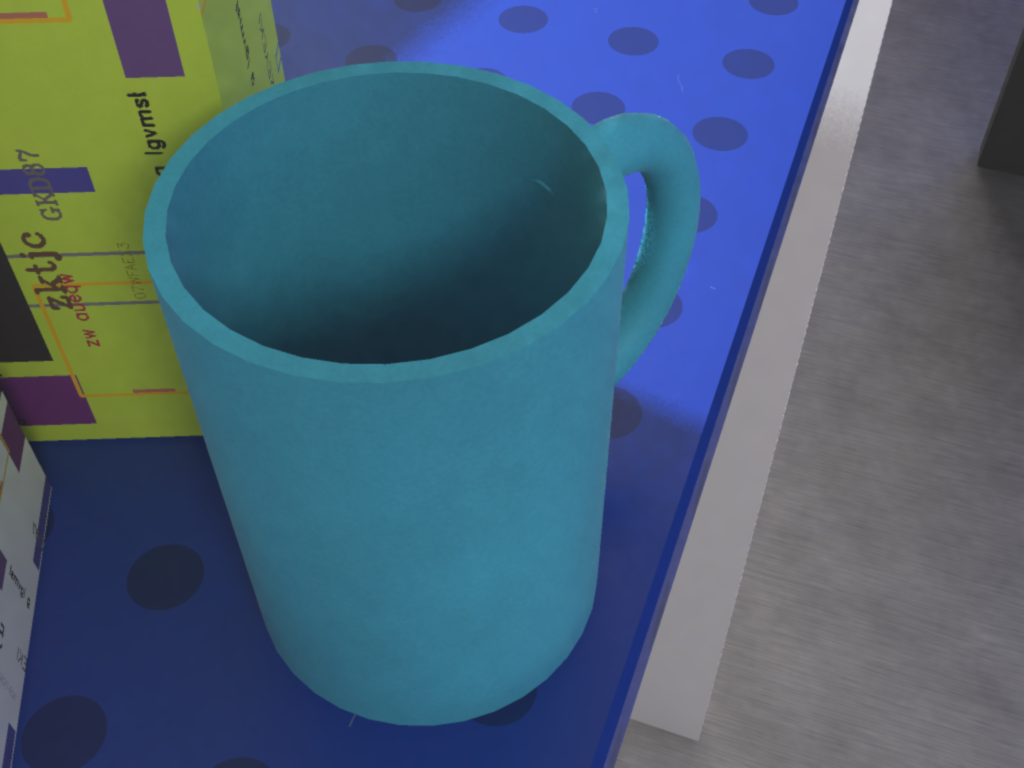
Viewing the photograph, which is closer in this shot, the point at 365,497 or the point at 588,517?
the point at 365,497

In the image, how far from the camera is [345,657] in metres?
0.199

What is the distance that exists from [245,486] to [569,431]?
0.048 m

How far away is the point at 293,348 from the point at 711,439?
3.85 inches

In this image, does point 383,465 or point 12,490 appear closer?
point 383,465

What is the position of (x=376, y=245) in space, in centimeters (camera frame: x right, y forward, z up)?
(-2.4, 21.0, 2.4)

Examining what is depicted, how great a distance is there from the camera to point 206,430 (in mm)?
173

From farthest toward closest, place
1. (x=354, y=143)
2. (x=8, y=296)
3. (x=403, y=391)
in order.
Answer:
(x=8, y=296) > (x=354, y=143) > (x=403, y=391)

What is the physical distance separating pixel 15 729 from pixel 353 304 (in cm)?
9.7

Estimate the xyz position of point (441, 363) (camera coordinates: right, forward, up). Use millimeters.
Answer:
(-9, 145, 2)

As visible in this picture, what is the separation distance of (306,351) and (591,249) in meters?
0.064

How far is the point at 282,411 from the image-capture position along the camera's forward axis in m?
0.150

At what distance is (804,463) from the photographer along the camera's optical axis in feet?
4.008

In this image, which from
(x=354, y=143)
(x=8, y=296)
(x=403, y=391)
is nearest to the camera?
(x=403, y=391)

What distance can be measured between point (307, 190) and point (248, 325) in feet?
0.082

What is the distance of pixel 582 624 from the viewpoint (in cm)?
22.3

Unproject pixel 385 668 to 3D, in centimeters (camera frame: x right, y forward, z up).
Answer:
(-2.1, 19.8, -4.7)

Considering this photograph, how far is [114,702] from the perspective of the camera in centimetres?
21.7

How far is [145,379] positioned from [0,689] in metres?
0.066

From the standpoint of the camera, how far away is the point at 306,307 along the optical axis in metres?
0.212

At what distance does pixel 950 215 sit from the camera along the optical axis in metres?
1.469

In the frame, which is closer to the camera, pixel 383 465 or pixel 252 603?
pixel 383 465

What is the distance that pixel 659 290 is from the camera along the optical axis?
23.1 cm
